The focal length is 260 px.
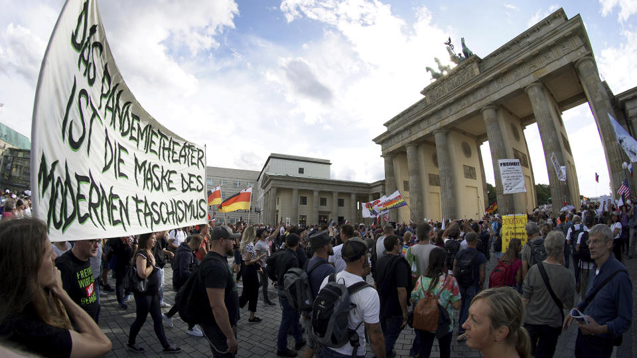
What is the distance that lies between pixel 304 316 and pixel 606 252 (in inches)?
124

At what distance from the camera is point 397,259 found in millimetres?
3385

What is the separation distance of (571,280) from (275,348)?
4.18 metres

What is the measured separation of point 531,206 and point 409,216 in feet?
35.6

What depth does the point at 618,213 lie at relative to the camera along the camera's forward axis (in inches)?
364

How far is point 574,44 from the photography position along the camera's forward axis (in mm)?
16219

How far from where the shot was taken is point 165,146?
4.14 m

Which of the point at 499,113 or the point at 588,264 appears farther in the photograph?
the point at 499,113

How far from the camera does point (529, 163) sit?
2431cm

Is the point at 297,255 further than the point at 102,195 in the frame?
Yes

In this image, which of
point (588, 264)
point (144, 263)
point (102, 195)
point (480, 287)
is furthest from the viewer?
point (588, 264)

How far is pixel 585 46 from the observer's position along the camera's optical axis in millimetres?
16125

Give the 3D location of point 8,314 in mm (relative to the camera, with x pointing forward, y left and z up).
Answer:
(1100, 1297, -567)

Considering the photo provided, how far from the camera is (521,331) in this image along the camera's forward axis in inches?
57.0

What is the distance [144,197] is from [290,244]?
2.27 meters

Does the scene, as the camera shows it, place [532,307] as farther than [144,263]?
No

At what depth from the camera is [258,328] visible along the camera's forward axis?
5117 mm

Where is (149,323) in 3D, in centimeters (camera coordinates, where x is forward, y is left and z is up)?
(522, 335, -288)

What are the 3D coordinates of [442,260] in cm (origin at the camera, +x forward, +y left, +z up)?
(317, -150, -99)

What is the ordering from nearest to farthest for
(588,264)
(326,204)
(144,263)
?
(144,263)
(588,264)
(326,204)

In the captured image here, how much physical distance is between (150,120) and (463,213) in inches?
1018

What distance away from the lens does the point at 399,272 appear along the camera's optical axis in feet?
10.9

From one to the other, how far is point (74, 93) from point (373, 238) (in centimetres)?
855
